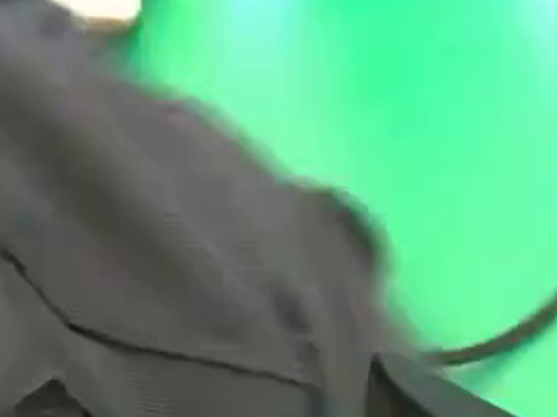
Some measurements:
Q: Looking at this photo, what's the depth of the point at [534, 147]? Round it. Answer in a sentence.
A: From the lens, the point at [534, 147] is about 35 cm away.
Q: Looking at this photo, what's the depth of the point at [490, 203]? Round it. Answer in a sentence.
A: From the lens, the point at [490, 203] is about 33 cm away.
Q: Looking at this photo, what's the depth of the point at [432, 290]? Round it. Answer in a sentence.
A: From the lens, the point at [432, 290] is about 31 cm away.
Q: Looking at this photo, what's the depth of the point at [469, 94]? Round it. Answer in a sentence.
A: From the lens, the point at [469, 94] is about 38 cm away.
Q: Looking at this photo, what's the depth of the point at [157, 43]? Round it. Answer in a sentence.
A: From the lens, the point at [157, 43] is about 47 cm away.
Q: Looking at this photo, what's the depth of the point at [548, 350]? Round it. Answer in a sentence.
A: From the lens, the point at [548, 350] is about 28 cm away.
